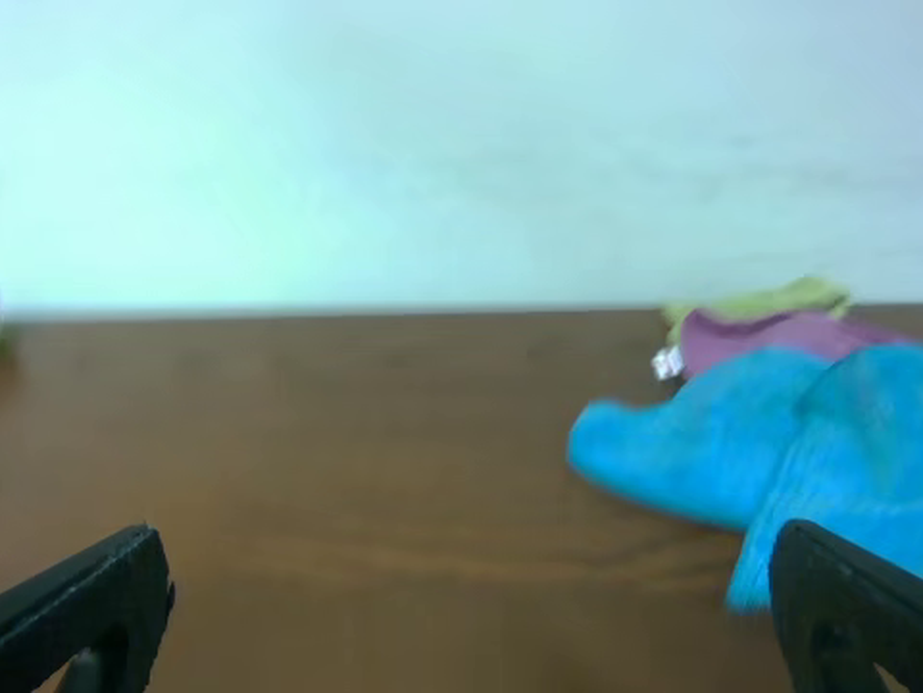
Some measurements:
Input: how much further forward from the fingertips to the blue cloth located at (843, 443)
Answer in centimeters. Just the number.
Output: 22.7
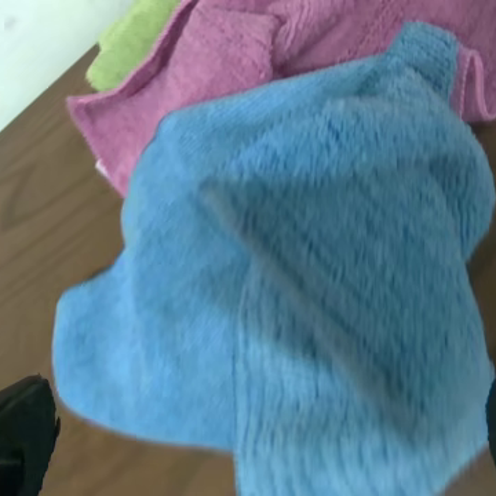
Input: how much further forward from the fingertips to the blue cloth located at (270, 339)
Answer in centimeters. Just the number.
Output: 5.7
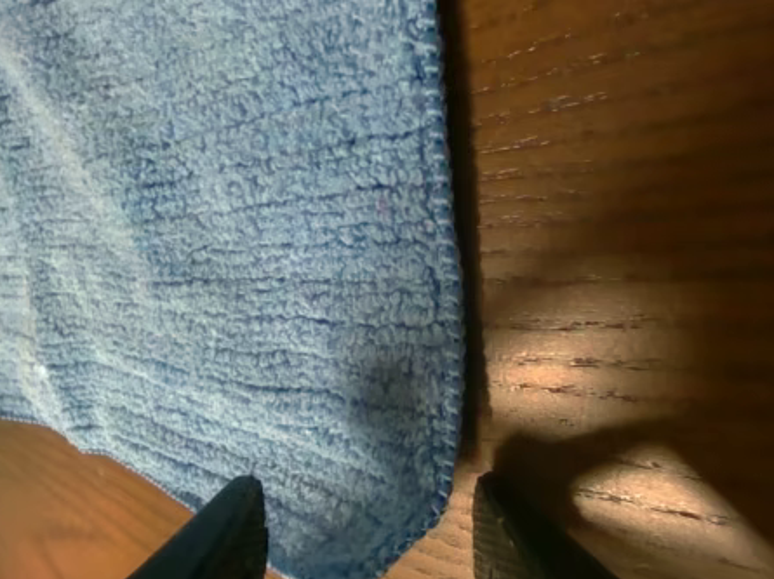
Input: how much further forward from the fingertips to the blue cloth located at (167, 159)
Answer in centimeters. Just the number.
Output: 5.0
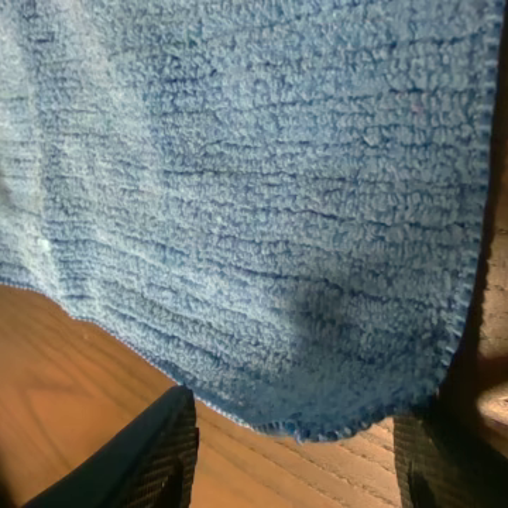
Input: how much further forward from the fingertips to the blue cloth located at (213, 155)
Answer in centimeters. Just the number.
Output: 3.7
